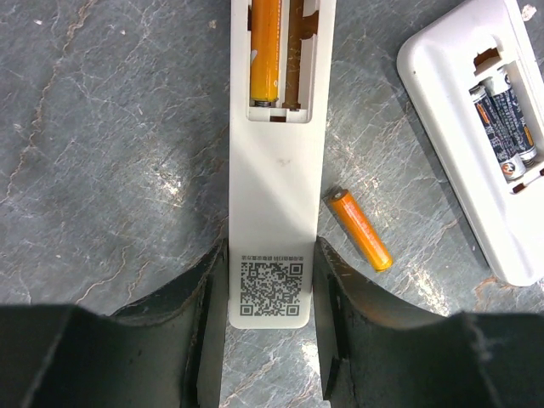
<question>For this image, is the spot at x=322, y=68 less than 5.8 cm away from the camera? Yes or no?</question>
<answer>No.</answer>
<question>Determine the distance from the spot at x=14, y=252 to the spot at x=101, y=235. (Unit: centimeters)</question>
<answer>4 cm.</answer>
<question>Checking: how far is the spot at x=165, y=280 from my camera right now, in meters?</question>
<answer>0.15 m.</answer>
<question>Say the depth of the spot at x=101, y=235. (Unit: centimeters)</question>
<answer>14 cm.</answer>
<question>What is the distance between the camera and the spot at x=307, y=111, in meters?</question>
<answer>0.12 m.</answer>
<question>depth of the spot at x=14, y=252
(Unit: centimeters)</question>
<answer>14 cm.</answer>
